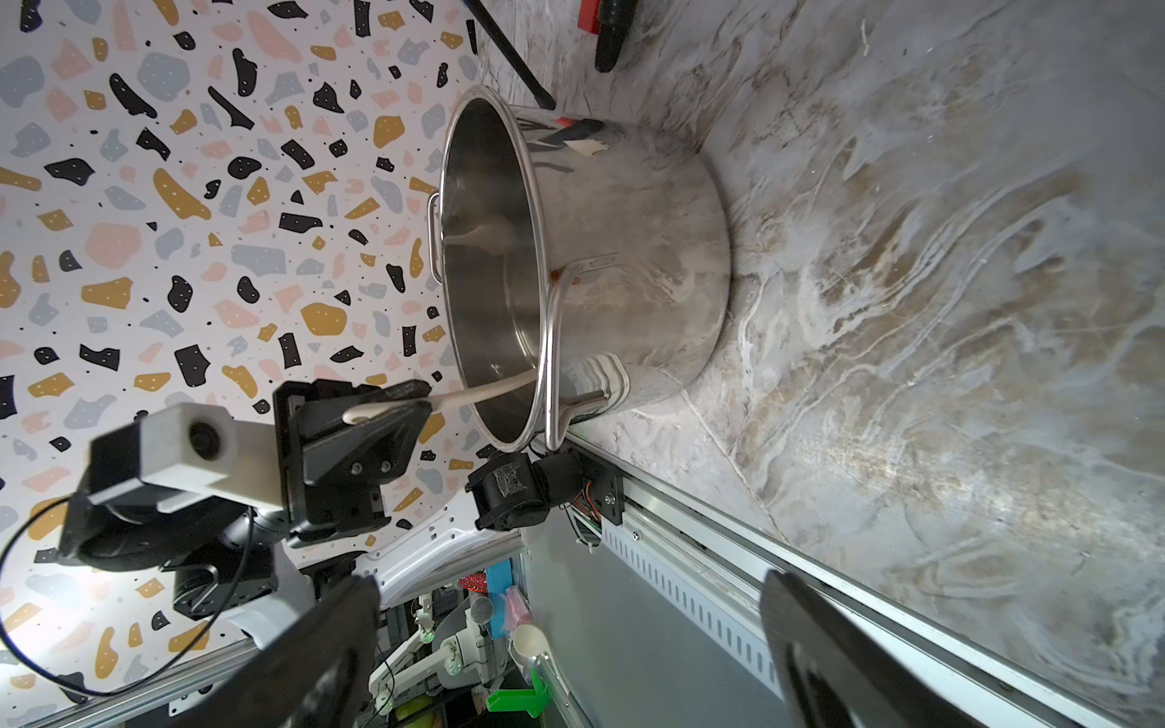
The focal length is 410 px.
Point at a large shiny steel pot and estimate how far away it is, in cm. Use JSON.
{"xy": [580, 233], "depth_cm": 23.9}
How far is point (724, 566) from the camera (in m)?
0.374
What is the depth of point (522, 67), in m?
0.460
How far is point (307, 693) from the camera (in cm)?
7.2
